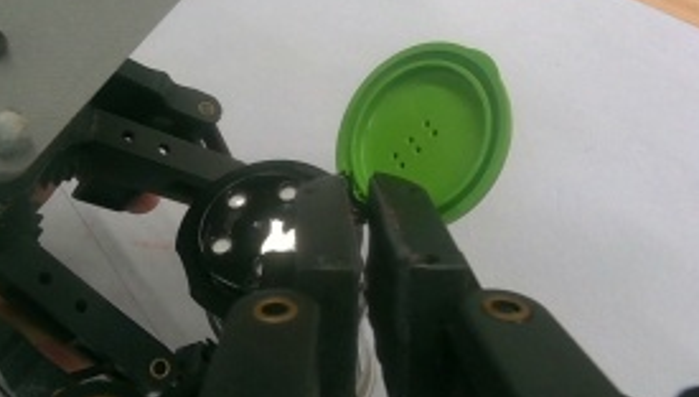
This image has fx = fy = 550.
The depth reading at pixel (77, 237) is 24.2 centimeters.
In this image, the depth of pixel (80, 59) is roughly 7.8 centimeters.
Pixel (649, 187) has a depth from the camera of 24.3 centimeters.
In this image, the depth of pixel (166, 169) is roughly 14.7 centimeters.
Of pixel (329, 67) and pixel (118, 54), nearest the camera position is pixel (118, 54).
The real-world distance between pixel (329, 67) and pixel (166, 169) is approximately 16.6 centimeters.
